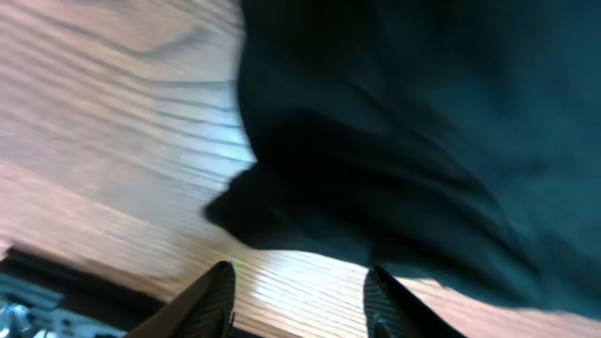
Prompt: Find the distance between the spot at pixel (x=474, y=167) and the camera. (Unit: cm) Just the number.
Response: 12.5

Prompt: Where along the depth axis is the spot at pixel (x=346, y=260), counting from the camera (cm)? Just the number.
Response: 17.2

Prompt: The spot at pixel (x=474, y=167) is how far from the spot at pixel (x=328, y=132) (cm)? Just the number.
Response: 6.2

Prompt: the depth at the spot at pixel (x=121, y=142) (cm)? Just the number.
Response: 14.8

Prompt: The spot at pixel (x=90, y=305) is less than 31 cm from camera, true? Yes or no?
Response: yes

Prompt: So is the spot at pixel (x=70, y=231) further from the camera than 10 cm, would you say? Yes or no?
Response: yes

